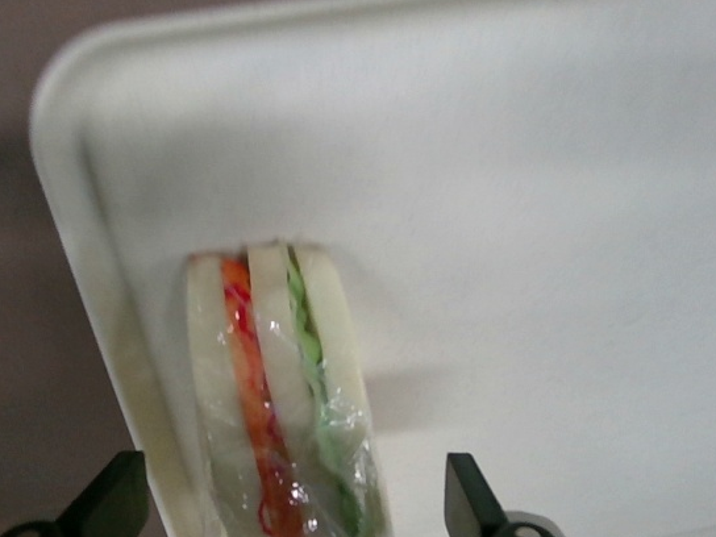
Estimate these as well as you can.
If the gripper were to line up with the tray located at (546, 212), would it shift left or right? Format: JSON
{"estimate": "right"}
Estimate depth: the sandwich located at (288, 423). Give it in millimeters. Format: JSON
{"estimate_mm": 142}
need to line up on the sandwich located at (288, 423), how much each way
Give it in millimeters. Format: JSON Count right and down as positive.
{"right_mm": -2, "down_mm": -20}
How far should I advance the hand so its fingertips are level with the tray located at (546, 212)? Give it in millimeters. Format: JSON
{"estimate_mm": 29}
